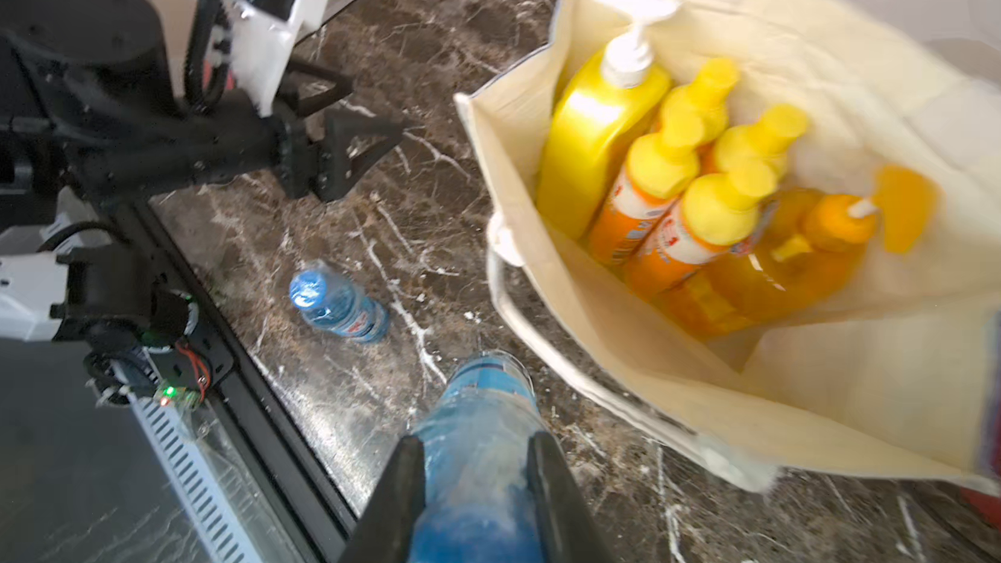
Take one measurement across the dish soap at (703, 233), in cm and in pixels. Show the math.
Actual size ≈ 5.3 cm
Opposite edges: (680, 199), (719, 255)
Size in pixels = √((719 - 680)² + (255 - 199)²) = 68 px
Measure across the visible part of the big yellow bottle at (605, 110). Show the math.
Actual size ≈ 7.6 cm
Opposite edges: (561, 97), (649, 124)
Size in pixels = √((649 - 561)² + (124 - 97)²) = 92 px
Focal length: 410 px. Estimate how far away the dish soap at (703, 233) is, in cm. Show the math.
Distance = focal length × actual size / size in pixels = 410 × 5.3 / 68 = 32.0 cm
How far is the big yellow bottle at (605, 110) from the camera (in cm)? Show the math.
Distance = focal length × actual size / size in pixels = 410 × 7.6 / 92 = 33.9 cm
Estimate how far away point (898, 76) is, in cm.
24.6
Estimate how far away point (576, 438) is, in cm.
43.5
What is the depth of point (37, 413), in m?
0.475
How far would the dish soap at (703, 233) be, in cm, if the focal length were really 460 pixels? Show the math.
Distance = focal length × actual size / size in pixels = 460 × 5.3 / 68 = 35.9 cm
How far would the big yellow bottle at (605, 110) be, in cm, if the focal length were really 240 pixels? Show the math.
Distance = focal length × actual size / size in pixels = 240 × 7.6 / 92 = 19.8 cm
